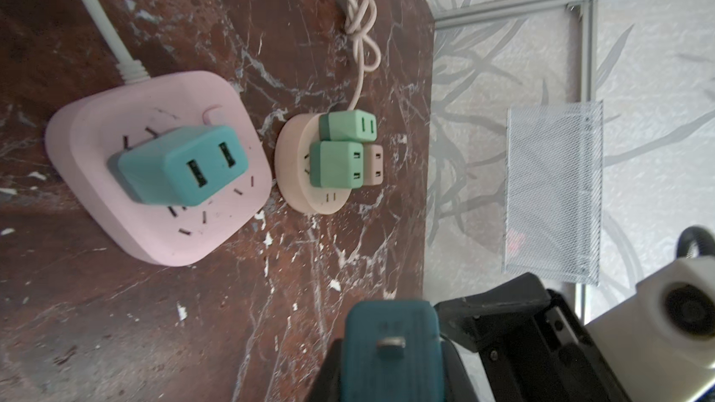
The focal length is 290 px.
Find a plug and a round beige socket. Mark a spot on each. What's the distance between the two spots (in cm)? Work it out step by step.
Plug: at (343, 125), depth: about 27.4 cm
Round beige socket: at (312, 199), depth: about 28.3 cm
Offset across the image: about 7.4 cm
Depth offset = 28.3 - 27.4 = 0.9 cm
Distance = sqrt(offset across the image^2 + depth offset^2) = sqrt(7.4^2 + 0.9^2) = 7.5 cm
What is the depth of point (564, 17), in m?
0.689
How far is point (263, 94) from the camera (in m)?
0.258
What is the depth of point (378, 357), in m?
0.074
